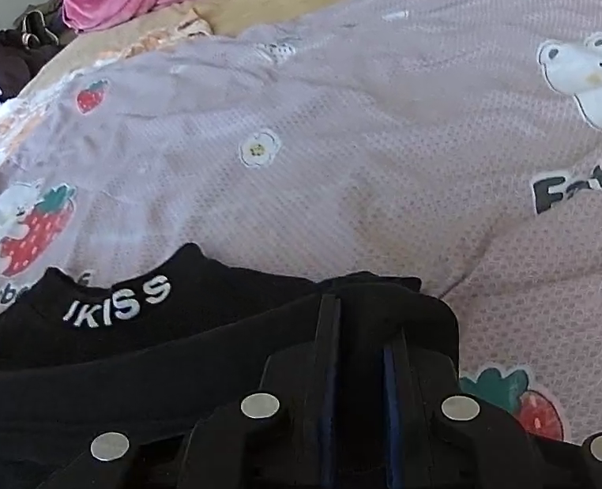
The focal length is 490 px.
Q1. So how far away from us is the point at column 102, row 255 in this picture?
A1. 366 mm

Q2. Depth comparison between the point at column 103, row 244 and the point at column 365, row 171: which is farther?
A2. the point at column 103, row 244

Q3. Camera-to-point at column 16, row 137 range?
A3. 737 mm

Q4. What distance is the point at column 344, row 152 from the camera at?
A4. 335 mm

